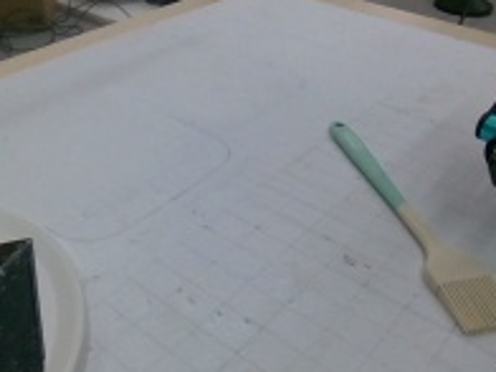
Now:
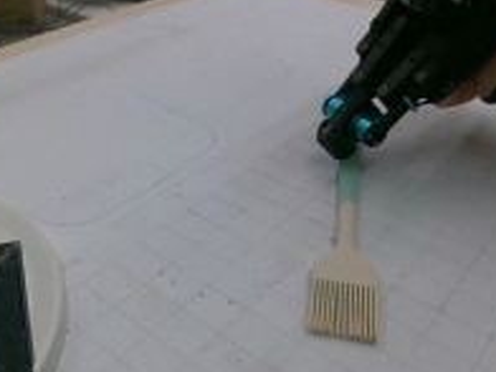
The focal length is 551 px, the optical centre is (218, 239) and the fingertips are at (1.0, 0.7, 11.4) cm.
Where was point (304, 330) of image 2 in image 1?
[319, 350]
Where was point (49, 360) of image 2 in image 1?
out of view
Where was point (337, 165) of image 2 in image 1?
[350, 181]
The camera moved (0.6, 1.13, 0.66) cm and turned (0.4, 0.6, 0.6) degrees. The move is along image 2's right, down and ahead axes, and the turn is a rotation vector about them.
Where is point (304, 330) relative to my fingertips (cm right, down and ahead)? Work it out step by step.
In image 1: (319, 350)
Lens distortion: small
Corrected for the turn = (319, 350) rotated by (-0.4, -0.6, -0.6) degrees = (314, 353)
Parallax in y = 353 − 330 = 23 px
Pixels from centre = 353 − 239 = 114 px
Depth = (focal length × move down − pixels from centre × move ahead) / parallax = (551 × 1.13 − 114 × 0.66) / 23 = (622.63 − 75.24) / 23 = 547.39 / 23 = 23.8 cm
Right of the camera = (x − centre x) × depth / focal length = (304 − 218) × 23.8 / 551 = 3.7 cm
Down from the camera = (y − centre y) × depth / focal length = (330 − 239) × 23.8 / 551 = 3.9 cm
From the fingertips = (right, down, depth) − fingertips = (3.7, 3.9, 23.8) − (1.0, 0.7, 11.4) = (2.7, 3.2, 12.4) cm
Between the fingers? no
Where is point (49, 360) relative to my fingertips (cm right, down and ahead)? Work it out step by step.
In image 1: out of view, so can't triangulate
Depth by eye ≈ 22.3 cm
Right of the camera = (x − centre x) × depth / focal length = (49 − 218) × 22.3 / 551 = -6.8 cm
Down from the camera = (y − centre y) × depth / focal length = (360 − 239) × 22.3 / 551 = 4.9 cm
From the fingertips = (right, down, depth) − fingertips = (-6.8, 4.9, 22.3) − (1.0, 0.7, 11.4) = (-7.8, 4.2, 10.9) cm
Between the fingers? no
